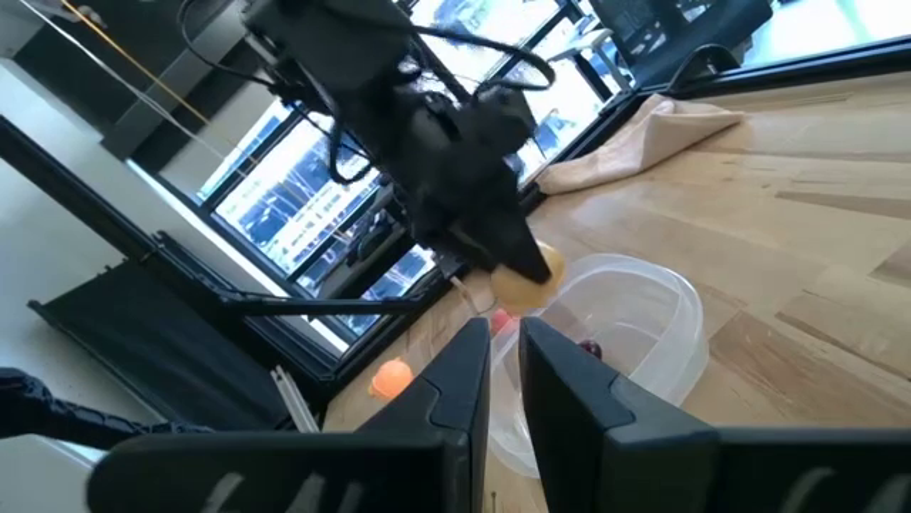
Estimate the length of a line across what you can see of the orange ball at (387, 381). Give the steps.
Real size ≈ 5.8 cm
Opposite edges: (374, 395), (406, 363)
Apparent size = √((406 - 374)² + (395 - 363)²) = 45 px
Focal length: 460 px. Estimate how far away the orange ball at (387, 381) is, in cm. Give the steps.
Distance = focal length · real size / apparent size = 460 · 5.8 / 45 = 59.3 cm
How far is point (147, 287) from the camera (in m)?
2.49
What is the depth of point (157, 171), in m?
3.03
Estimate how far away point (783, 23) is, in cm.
190.1
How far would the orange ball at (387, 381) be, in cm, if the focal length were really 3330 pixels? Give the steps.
Distance = focal length · real size / apparent size = 3330 · 5.8 / 45 = 429.2 cm
